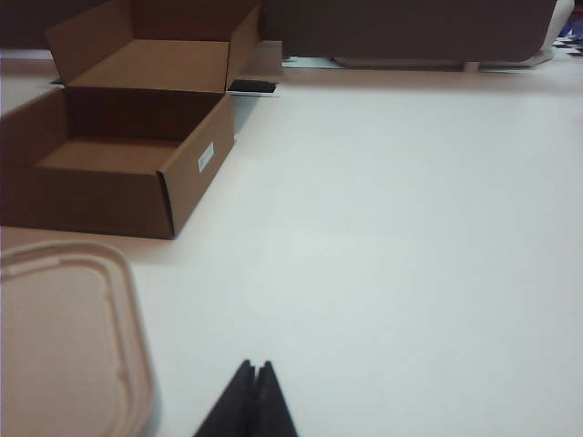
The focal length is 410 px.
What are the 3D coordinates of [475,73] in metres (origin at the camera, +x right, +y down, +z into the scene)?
(0.303, -0.243, 0.704)

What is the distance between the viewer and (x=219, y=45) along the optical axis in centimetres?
58.4

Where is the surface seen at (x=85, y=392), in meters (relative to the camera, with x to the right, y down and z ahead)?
(-0.116, 0.096, 0.228)

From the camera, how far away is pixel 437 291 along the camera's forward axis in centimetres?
29.4

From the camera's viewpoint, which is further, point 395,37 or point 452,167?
point 395,37

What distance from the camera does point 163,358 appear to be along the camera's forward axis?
0.252 metres

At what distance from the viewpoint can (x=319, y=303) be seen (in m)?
0.286

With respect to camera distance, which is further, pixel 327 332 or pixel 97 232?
pixel 97 232

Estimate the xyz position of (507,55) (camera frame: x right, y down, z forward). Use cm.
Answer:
(35.0, -26.7, 68.9)

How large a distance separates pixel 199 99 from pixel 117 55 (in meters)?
0.187

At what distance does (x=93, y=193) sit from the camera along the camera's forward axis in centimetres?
32.6

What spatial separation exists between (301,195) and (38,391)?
0.254 m

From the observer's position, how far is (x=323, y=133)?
1.689 feet

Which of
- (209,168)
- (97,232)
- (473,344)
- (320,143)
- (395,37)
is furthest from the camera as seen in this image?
(395,37)

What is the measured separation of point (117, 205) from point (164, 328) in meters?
0.115

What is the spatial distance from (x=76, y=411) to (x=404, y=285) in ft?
0.710

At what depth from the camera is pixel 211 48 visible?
0.578 m

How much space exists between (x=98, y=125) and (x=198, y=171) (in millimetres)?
202

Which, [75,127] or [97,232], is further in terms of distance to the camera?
[75,127]

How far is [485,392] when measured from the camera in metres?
0.231

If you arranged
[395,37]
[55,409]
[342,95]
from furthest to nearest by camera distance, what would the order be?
[395,37] → [342,95] → [55,409]

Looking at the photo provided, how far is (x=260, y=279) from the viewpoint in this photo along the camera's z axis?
0.306 metres

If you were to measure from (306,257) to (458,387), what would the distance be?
0.139 metres
